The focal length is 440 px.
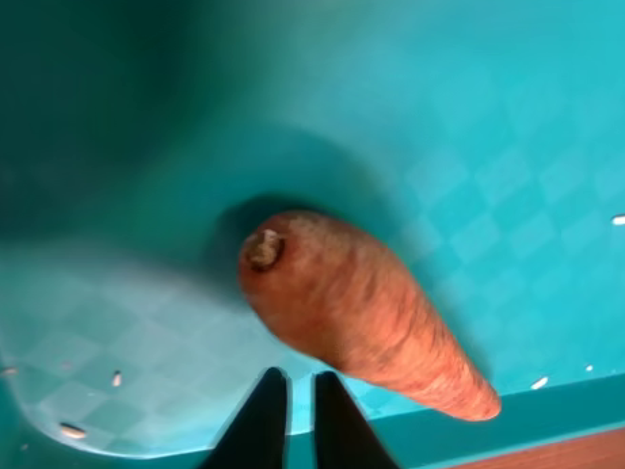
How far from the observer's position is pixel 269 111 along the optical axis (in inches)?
3.12

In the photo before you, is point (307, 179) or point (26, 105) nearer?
point (26, 105)

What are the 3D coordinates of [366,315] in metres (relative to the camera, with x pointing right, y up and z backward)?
(0.010, -0.015, -0.083)

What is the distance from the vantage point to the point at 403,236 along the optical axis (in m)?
0.106

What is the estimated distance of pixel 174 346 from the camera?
0.107 meters

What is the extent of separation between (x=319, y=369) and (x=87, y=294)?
6.8cm

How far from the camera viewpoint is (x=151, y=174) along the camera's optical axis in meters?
0.080

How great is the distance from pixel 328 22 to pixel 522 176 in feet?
0.201

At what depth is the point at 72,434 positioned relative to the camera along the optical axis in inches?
4.61

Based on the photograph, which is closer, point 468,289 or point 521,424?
point 468,289

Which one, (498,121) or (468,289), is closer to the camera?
(498,121)

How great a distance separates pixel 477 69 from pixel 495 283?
2.57 inches

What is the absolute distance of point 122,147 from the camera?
0.248ft

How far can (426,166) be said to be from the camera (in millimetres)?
96

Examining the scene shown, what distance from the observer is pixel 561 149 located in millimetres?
104

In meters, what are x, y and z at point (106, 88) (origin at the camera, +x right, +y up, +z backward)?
(-0.033, 0.023, -0.070)

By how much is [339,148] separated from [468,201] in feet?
0.123

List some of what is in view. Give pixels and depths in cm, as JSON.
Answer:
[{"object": "carrot", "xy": [362, 307], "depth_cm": 8.2}, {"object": "teal tray", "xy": [518, 110], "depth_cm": 9.4}]
